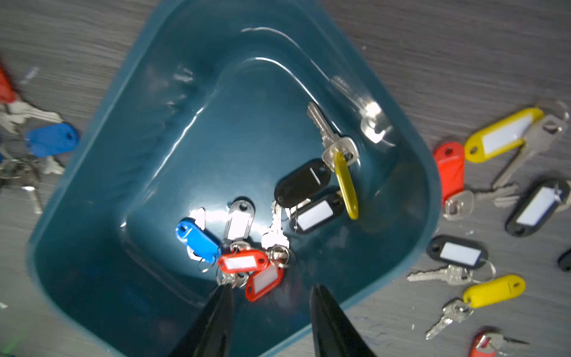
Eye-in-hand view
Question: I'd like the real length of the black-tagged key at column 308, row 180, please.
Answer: 4.9 centimeters or so.

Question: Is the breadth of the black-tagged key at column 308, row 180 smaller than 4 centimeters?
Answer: yes

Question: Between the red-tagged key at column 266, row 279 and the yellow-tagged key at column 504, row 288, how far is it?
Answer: It's about 20.9 centimeters.

